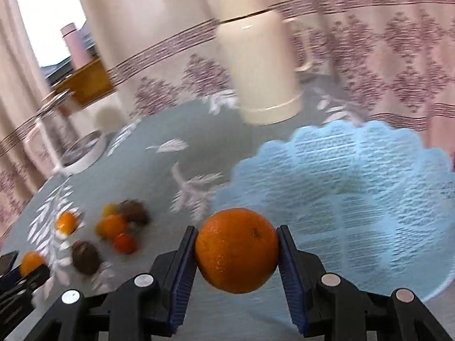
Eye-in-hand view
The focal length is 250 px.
If this photo were mirrored left to right, would the smaller orange near (31,260) end up on the right half?

yes

Scanning sideways across the image, starting from which edge, left or right, would the pale blue lattice plastic basket near (377,204) turn up later?

left

Suppose someone pokes the smaller orange near (31,260) so it slides right in the picture; does it go away from the centre or toward the centre of the frame?

toward the centre

